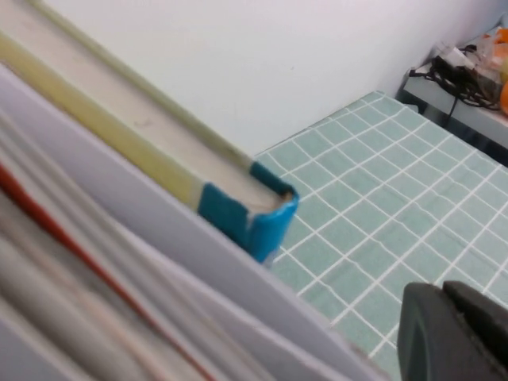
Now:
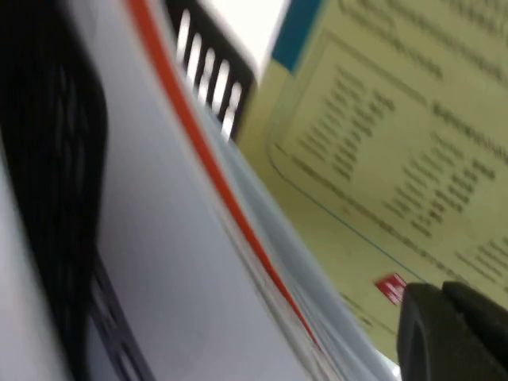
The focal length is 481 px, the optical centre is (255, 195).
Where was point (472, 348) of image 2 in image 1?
on the gripper
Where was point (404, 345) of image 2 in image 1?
on the gripper
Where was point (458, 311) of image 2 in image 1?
on the gripper
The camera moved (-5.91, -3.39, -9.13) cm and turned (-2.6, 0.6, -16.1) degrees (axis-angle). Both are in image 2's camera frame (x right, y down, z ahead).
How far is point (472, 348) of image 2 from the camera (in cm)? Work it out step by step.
Match in image 1: it moves with the camera, so can't triangulate
Depth by eye ≈ 8.4 cm
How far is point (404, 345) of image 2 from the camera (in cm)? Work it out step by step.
Match in image 1: it moves with the camera, so can't triangulate
Depth by eye ≈ 11.3 cm
